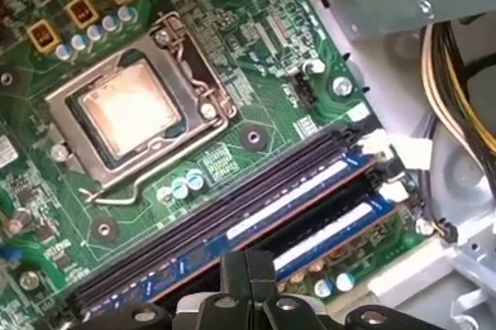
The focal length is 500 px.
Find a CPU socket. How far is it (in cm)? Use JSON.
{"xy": [151, 101], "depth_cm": 20.6}
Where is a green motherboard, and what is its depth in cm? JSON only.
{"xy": [49, 73], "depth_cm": 20.8}
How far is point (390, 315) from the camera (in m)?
0.11
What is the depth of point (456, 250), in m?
0.23
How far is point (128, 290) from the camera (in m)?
0.20
